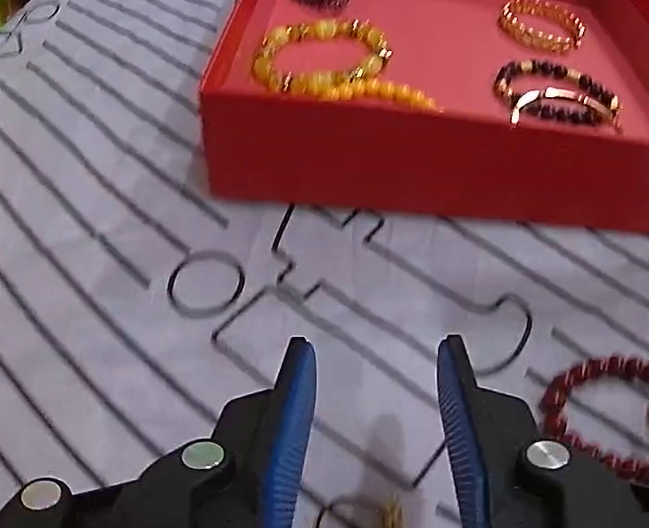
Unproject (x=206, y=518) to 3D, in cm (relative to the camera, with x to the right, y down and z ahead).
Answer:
(-1.7, 3.6, 7.1)

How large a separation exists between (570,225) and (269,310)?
12.2cm

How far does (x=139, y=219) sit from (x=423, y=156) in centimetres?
10.4

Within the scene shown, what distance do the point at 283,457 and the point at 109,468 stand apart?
79 millimetres

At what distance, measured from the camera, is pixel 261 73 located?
244 millimetres

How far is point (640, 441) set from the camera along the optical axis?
0.152m

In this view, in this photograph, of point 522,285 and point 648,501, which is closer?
point 648,501

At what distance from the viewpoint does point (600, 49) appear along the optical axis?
0.308 metres

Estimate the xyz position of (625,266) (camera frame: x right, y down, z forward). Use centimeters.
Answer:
(11.9, 0.3, 19.5)

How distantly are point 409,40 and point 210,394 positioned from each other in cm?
22.2

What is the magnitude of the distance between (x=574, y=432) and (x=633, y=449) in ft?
0.075

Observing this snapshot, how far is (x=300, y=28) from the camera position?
10.67 inches

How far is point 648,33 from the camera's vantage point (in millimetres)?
276

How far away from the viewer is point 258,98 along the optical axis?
163 millimetres

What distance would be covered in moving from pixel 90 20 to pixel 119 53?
0.159 ft

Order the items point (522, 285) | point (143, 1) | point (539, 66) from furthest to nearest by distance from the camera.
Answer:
point (143, 1)
point (539, 66)
point (522, 285)

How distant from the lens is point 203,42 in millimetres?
269

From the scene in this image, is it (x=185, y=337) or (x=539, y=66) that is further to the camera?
(x=539, y=66)

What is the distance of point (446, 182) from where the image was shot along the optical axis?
7.35 inches

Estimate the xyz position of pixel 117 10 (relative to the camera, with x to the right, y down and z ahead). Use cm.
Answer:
(-12.8, -14.8, 28.7)

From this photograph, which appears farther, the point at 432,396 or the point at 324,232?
the point at 324,232

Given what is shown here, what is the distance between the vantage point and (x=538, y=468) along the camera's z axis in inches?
2.87

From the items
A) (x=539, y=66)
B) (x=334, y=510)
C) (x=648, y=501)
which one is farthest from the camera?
(x=539, y=66)
